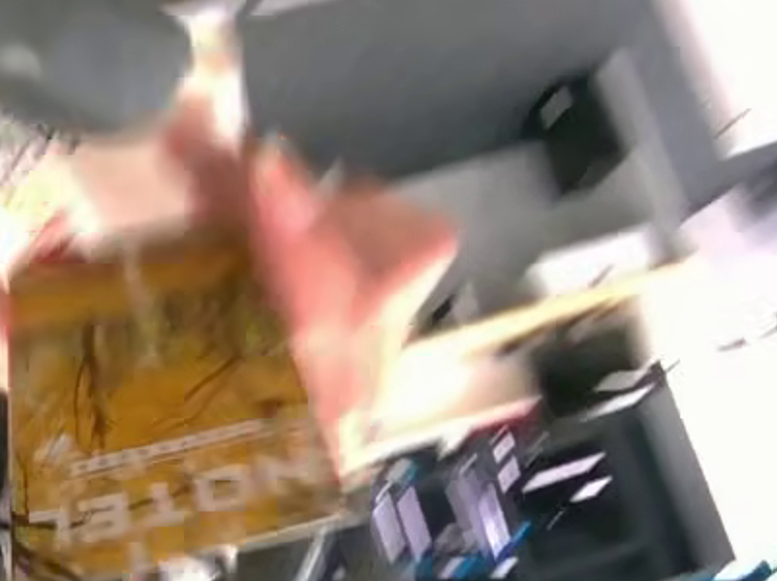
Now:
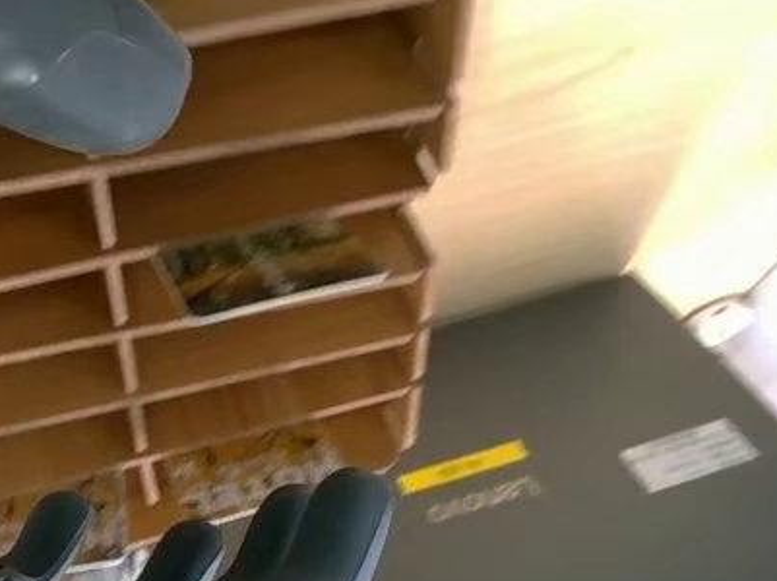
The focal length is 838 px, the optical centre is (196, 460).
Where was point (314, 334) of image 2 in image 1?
out of view
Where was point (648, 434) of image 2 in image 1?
out of view
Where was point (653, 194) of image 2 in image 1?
out of view
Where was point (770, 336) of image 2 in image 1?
out of view
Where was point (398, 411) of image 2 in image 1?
out of view
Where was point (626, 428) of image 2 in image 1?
out of view
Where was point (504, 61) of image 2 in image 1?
out of view
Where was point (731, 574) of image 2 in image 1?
out of view
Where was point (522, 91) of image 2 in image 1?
out of view
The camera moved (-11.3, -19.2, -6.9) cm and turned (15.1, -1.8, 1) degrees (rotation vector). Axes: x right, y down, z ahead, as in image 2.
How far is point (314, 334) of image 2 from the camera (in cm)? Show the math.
Same point in image 1: out of view, so can't triangulate
Estimated depth ≈ 27.8 cm
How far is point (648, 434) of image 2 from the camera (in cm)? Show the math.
Same point in image 1: out of view, so can't triangulate
Estimated depth ≈ 45.4 cm
